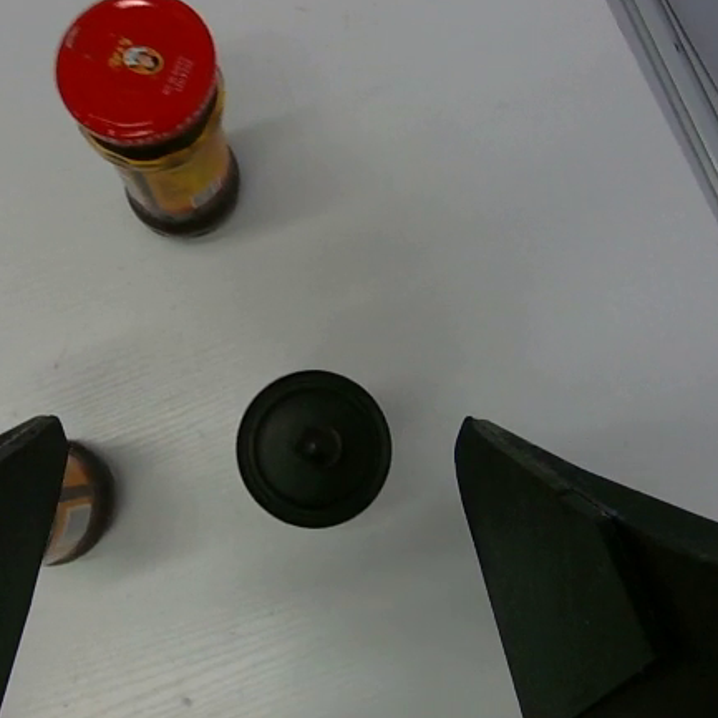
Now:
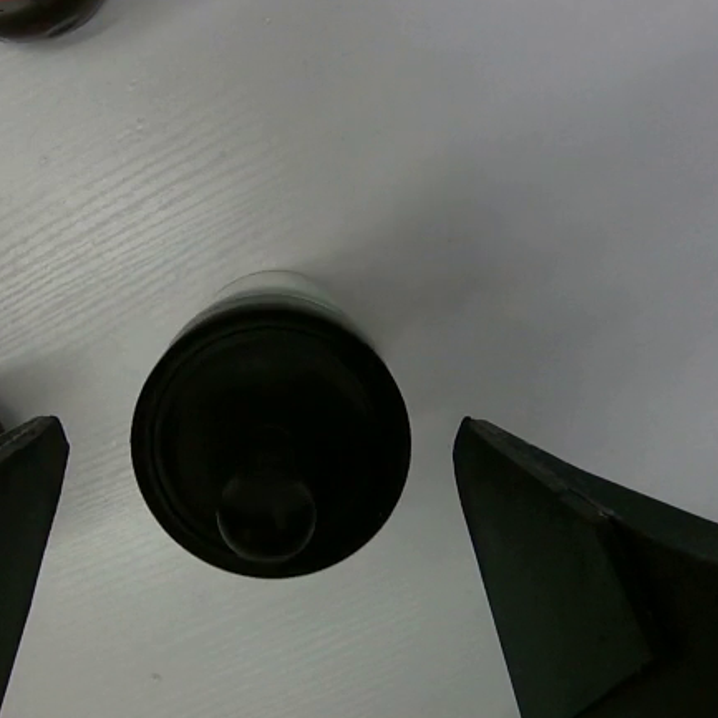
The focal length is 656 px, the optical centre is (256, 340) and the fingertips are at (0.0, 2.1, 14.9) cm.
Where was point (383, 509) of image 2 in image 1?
[375, 485]
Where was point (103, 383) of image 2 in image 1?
[186, 456]
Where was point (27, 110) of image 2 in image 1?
[168, 277]
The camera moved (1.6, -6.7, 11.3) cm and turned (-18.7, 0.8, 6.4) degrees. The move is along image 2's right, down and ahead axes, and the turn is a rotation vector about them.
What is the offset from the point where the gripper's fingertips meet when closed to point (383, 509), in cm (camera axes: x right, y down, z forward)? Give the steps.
Same point in image 1: (375, 485)
Lens distortion: small
Without the rotation = (375, 485) rotated by (18.7, -0.8, -6.4) degrees = (367, 255)
Shift in y = 255 − 509 = -254 px
Pixels from centre = 255 − 340 = -85 px
Depth = (focal length × move down − pixels from centre × move ahead) ÷ shift = (656 × (-6.7) − (-85) × 11.3) ÷ (-254) = (-4395.2 − (-960.5)) ÷ (-254) = -3434.7 ÷ (-254) = 13.5 cm
Right of the camera = (x − centre x) × depth ÷ focal length = (383 − 256) × 13.5 ÷ 656 = 2.6 cm
Down from the camera = (y − centre y) × depth ÷ focal length = (509 − 340) × 13.5 ÷ 656 = 3.5 cm
From the fingertips = (right, down, depth) − fingertips = (2.6, 3.5, 13.5) − (0.0, 2.1, 14.9) = (2.6, 1.4, -1.4) cm
Between the fingers? maybe
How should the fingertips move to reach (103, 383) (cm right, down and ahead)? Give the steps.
Same point in image 1: (186, 456)
Lens distortion: small
Without the rotation = (186, 456) rotated by (18.7, -0.8, -6.4) degrees = (178, 248)
Shift in y = 248 − 383 = -135 px
Pixels from centre = 248 − 340 = -92 px
Depth = (focal length × move down − pixels from centre × move ahead) ÷ shift = (656 × (-6.7) − (-92) × 11.3) ÷ (-135) = (-4395.2 − (-1039.6)) ÷ (-135) = -3355.6 ÷ (-135) = 24.9 cm
Right of the camera = (x − centre x) × depth ÷ focal length = (103 − 256) × 24.9 ÷ 656 = -5.8 cm
Down from the camera = (y − centre y) × depth ÷ focal length = (383 − 340) × 24.9 ÷ 656 = 1.6 cm
From the fingertips = (right, down, depth) − fingertips = (-5.8, 1.6, 24.9) − (0.0, 2.1, 14.9) = (-5.8, -0.5, 10.0) cm
Between the fingers? no
